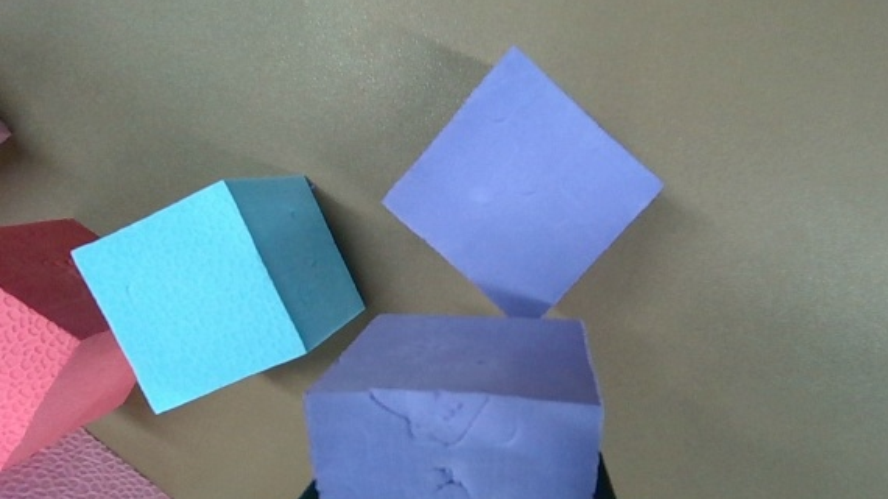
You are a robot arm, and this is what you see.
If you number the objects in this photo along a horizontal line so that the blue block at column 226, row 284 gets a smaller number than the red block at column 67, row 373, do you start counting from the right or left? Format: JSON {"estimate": "right"}
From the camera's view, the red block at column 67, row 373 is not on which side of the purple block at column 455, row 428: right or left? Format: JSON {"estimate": "right"}
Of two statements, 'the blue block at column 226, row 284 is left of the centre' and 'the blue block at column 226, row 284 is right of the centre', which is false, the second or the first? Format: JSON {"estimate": "the second"}
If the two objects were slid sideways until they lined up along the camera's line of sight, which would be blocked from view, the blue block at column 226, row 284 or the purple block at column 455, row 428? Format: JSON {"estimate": "the blue block"}
